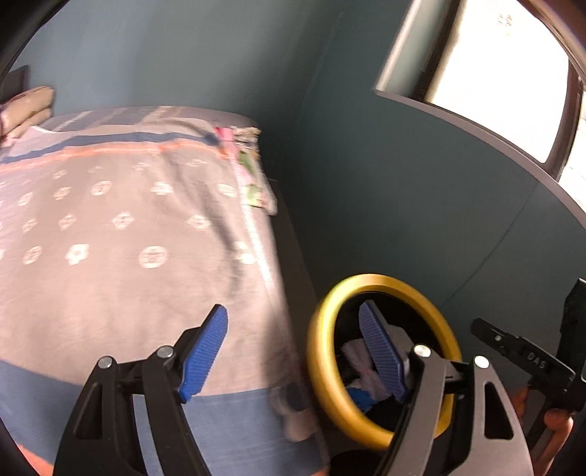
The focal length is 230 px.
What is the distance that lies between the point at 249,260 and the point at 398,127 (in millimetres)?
602

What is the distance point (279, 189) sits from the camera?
1.623 m

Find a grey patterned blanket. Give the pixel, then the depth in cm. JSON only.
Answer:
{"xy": [128, 238], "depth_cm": 31.9}

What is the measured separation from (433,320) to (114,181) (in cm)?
71.9

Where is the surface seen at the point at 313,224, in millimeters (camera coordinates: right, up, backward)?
(97, 119, -1080)

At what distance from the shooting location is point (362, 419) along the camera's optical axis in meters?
0.169

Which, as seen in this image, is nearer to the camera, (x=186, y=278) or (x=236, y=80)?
(x=186, y=278)

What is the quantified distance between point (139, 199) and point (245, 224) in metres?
0.239

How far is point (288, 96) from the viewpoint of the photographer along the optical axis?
129.3 centimetres

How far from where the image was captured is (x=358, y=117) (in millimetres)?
771

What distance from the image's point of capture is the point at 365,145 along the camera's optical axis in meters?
0.733

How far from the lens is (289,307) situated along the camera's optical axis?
0.913 m

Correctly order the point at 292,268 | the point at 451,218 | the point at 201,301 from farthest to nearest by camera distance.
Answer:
the point at 292,268 > the point at 451,218 > the point at 201,301

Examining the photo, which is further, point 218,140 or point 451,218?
point 218,140

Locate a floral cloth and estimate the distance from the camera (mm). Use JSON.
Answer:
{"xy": [253, 172], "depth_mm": 624}

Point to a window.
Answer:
(494, 73)

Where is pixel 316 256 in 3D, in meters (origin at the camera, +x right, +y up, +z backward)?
(0.108, -0.035, -1.022)

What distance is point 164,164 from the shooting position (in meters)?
0.486

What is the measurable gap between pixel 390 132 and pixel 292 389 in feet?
2.392

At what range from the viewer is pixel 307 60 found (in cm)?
111.3
